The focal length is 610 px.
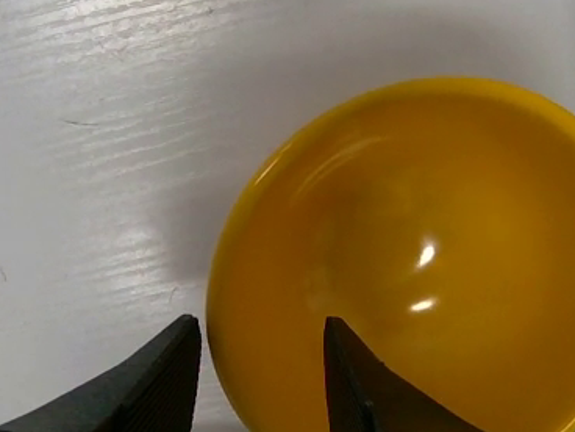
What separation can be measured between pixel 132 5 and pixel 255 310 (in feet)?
0.308

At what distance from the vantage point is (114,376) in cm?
10.2

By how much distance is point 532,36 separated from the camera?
7.50 inches

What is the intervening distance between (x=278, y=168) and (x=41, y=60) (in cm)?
8.6

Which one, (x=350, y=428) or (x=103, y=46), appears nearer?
(x=350, y=428)

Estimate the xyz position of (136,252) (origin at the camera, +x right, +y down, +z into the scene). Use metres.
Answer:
(-0.049, 0.012, 0.197)

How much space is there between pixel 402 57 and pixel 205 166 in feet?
0.225

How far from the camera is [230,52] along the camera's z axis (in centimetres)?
18.4

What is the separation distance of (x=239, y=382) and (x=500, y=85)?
0.095 meters

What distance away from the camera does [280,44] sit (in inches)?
7.27

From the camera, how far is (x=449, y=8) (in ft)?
0.611

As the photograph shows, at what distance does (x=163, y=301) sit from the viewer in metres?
0.202

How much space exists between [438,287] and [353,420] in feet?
0.343

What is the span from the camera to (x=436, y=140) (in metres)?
0.168

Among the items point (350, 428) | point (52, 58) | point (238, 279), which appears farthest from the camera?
point (52, 58)

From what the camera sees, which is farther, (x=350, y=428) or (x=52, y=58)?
(x=52, y=58)

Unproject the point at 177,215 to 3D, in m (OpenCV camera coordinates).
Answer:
(-0.035, 0.000, 0.195)

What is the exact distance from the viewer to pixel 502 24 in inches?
7.43

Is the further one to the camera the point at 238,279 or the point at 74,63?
the point at 74,63

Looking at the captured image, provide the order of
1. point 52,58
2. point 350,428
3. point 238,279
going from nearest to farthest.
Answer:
point 350,428 < point 238,279 < point 52,58

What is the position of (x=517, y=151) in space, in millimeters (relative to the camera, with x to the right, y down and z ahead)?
(60, -17, 160)

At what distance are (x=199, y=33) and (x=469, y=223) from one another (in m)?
0.097

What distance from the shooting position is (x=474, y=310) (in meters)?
0.186
